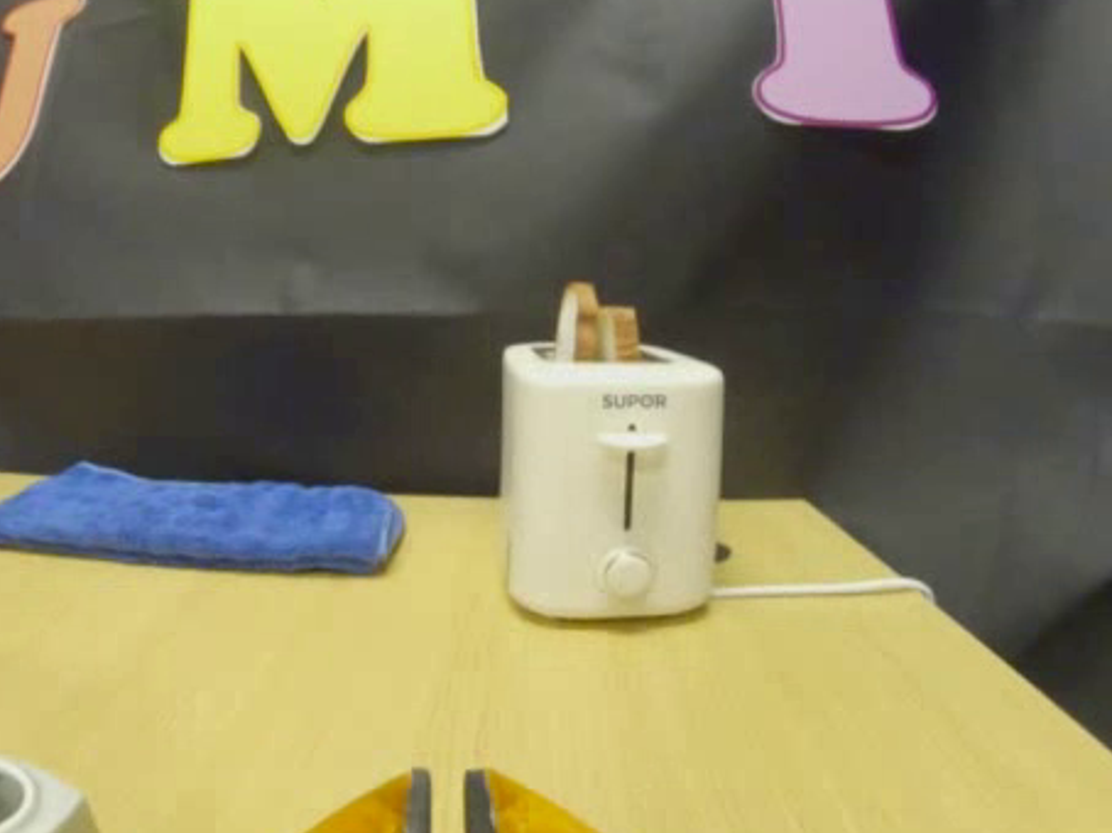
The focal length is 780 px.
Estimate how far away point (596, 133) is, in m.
0.59
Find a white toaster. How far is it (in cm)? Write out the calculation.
Pixel: (608, 481)
Edge pixels: (500, 479), (718, 485)
Size in the image = sqrt((718 - 500)**2 + (485 - 479)**2) = 218 px
Real size ~ 12.7 cm
Depth = focal length * real size / size in the image = 780 * 12.7 / 218 = 45.4 cm
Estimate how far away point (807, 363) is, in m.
0.61
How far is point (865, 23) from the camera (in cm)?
48.1
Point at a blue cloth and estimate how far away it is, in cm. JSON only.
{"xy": [96, 510], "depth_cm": 58.9}
